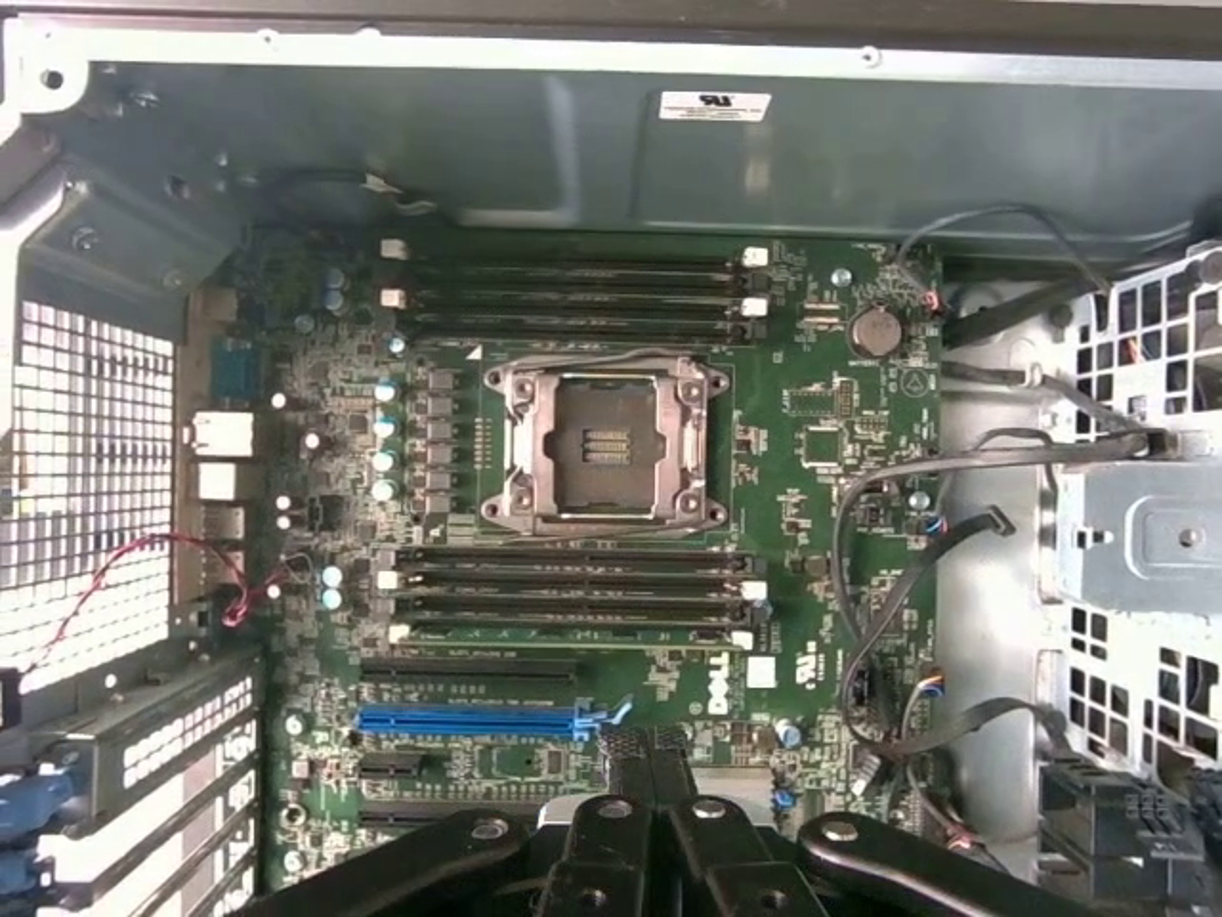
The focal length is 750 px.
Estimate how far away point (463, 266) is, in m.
0.319
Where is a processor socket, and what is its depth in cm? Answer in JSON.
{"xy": [604, 430], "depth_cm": 31.8}
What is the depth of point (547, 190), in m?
0.285
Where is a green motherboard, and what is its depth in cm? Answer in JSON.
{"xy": [562, 453], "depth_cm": 31.7}
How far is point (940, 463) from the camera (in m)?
0.281
